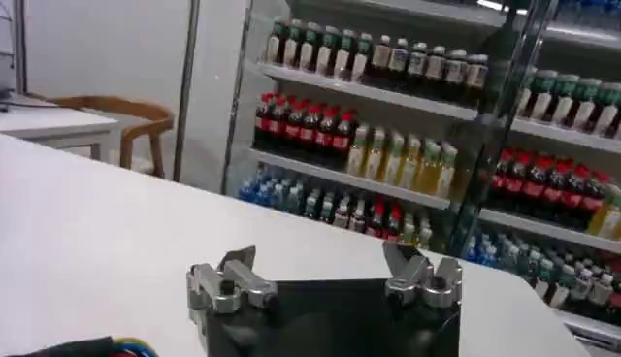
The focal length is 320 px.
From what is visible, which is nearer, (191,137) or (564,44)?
(564,44)

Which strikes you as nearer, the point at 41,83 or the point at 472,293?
the point at 472,293

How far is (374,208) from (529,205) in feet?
2.013

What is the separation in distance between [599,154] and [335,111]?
1215mm

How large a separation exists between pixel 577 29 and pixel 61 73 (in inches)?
110.84

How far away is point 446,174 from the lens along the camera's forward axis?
1274 millimetres

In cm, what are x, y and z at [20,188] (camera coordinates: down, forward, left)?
(0.6, 51.3, 47.3)

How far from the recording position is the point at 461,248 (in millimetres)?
1216

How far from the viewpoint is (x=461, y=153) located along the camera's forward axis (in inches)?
50.38

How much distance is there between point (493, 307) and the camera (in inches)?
18.86

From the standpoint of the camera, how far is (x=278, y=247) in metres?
0.509

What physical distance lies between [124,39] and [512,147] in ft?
7.405

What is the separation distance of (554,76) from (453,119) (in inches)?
17.20

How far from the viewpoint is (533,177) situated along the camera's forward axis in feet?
4.031

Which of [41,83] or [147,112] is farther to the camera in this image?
[41,83]

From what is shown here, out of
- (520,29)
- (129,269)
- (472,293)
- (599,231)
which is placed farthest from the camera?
(599,231)

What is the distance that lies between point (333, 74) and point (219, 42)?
37.07 inches

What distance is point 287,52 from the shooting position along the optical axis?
129.5 centimetres

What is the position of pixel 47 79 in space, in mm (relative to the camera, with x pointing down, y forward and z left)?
(-720, 2170, 1824)

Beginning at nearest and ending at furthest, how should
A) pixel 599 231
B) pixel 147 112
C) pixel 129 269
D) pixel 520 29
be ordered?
pixel 129 269 < pixel 520 29 < pixel 599 231 < pixel 147 112

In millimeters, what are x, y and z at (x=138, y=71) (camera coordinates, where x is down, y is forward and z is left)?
(-723, 2035, 1123)

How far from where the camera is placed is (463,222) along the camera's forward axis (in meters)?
1.203

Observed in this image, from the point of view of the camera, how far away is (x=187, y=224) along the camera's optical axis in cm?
51.7
